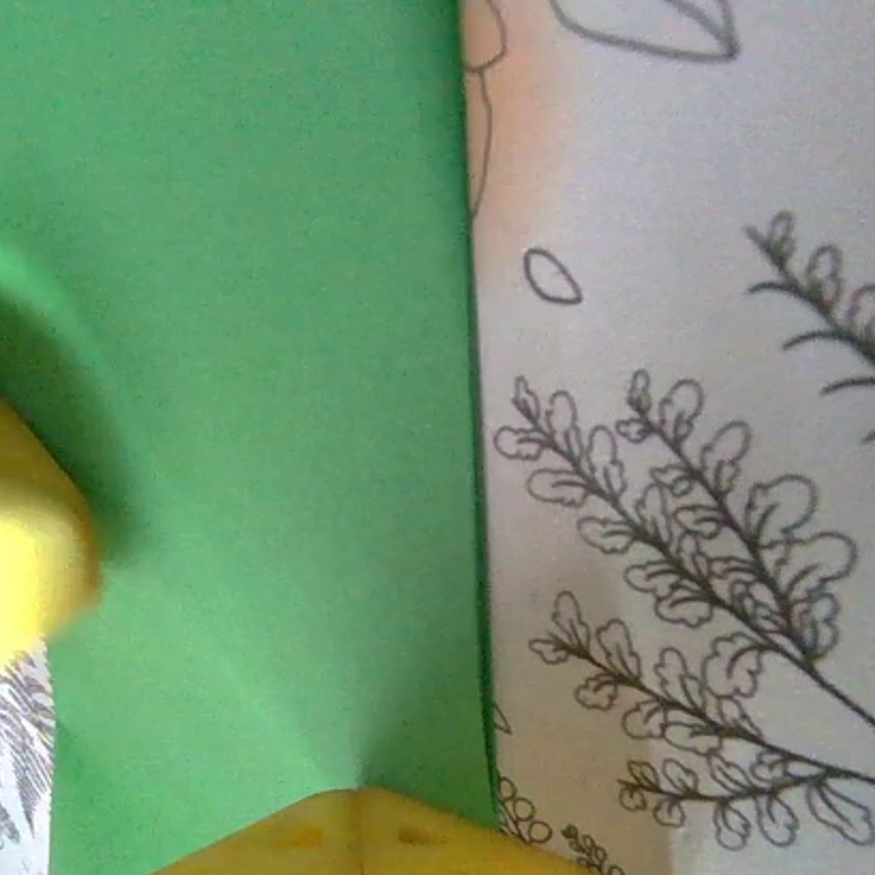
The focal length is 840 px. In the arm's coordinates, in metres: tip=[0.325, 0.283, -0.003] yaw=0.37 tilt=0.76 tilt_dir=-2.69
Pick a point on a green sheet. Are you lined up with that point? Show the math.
Green sheet: pixel (176, 219)
Going straight down, the gripper lands at: (375, 828)
Gap right in the image ≈ -0.023 m
Gap up in the image ≈ 0.063 m
Image right, in the arm's axes = (cos(yaw), sin(yaw)) = (cos(0.37), sin(0.37)) = (0.932, 0.362)
Image up, in the arm's axes = (-sin(yaw), cos(yaw)) = (-0.362, 0.932)
Move = gap right · image right + gap up · image up = -0.023 · (0.932, 0.362) + 0.063 · (-0.362, 0.932) = (-0.044, 0.050) m
New position = tip + move = (0.325, 0.283) + (-0.044, 0.050) = (0.281, 0.333) m
Length of the move = √((-0.044)² + 0.050²) = 0.067 m
Lined up (within 0.02 m)? 0.067 ≥ 0.02, so no
